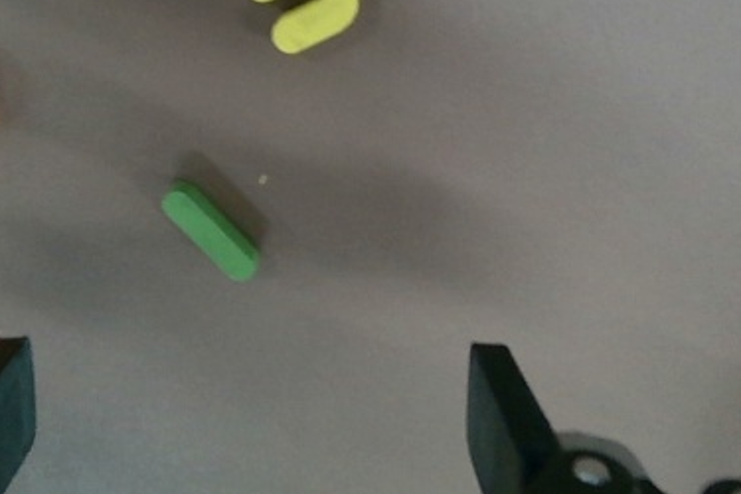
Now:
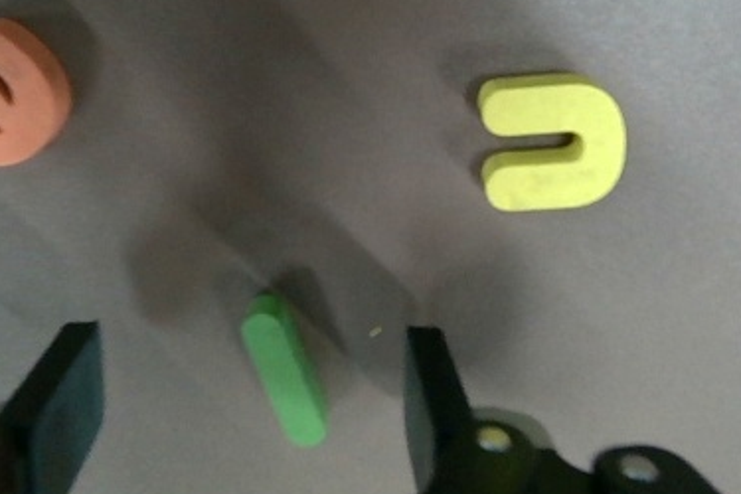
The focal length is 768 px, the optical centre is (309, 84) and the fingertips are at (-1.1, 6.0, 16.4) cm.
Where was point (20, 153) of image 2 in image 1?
out of view
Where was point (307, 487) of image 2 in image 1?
[260, 314]
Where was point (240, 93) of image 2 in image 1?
[95, 47]
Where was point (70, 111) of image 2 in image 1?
out of view
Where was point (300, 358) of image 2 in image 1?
[216, 217]
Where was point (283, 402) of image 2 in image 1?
[214, 252]
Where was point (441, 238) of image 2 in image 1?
[273, 93]
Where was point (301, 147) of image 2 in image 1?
[152, 67]
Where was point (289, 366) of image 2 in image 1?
[206, 224]
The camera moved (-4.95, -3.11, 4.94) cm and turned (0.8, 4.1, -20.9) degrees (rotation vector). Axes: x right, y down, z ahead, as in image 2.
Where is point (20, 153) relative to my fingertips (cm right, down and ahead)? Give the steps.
In image 1: out of view, so can't triangulate
Depth ≈ 14.4 cm
Right of the camera = (x - centre x) × depth / focal length = (20 - 309) × 14.4 / 768 = -5.4 cm
Down from the camera = (y - centre y) × depth / focal length = (153 - 84) × 14.4 / 768 = 1.3 cm
Offset = (right, down, depth) - fingertips = (-5.4, 1.3, 14.4) - (-1.1, 6.0, 16.4) = (-4.3, -4.7, -2.0) cm
Between the fingers? no
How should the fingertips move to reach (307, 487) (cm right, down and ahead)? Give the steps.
In image 1: (260, 314)
Lens distortion: small
Corrected for the turn = (260, 314) rotated by (-0.8, -4.1, 20.9) degrees = (123, 285)
Disparity in y = 285 - 487 = -202 px
Pixels from centre = 285 - 84 = 201 px
Depth = (focal length × move down - pixels from centre × move ahead) / disparity = (768 × (-3.11) - 201 × 4.94) / (-202) = (-2388.48 - 992.94) / (-202) = -3381.42 / (-202) = 16.7 cm
Right of the camera = (x - centre x) × depth / focal length = (307 - 309) × 16.7 / 768 = 0.0 cm
Down from the camera = (y - centre y) × depth / focal length = (487 - 84) × 16.7 / 768 = 8.8 cm
Offset = (right, down, depth) - fingertips = (0.0, 8.8, 16.7) - (-1.1, 6.0, 16.4) = (1.1, 2.8, 0.3) cm
Between the fingers? no
